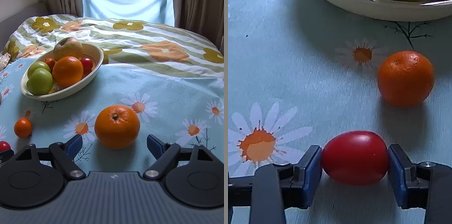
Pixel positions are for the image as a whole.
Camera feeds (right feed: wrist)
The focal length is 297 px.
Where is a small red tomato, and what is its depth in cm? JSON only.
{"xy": [354, 158], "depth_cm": 13.5}
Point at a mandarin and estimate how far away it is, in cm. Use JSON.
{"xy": [405, 79], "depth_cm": 17.5}
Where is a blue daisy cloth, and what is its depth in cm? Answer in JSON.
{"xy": [265, 65], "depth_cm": 21.3}
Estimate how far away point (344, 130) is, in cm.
18.0
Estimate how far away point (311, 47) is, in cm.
22.6
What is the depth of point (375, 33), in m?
0.236
